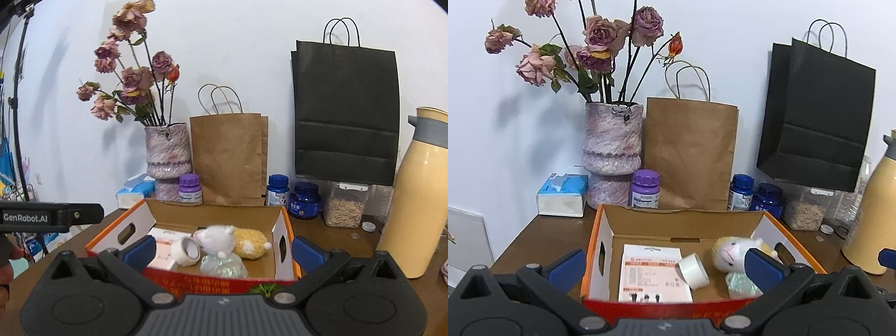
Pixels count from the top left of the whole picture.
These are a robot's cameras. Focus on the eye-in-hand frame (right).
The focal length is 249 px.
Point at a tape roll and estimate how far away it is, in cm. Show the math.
Pixel: (694, 267)
Opposite edges: (682, 277), (703, 267)
Apparent size = sqrt((703 - 682)^2 + (277 - 267)^2) = 23 px
True size: about 3.2 cm
Depth = focal length * true size / apparent size = 249 * 3.2 / 23 = 34.6 cm
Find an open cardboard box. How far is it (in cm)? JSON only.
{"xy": [684, 220], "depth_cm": 46.2}
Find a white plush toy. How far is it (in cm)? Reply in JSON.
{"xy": [730, 253], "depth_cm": 31.3}
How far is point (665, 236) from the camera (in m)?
0.470
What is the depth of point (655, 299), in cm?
29.6
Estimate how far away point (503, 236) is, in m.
0.729
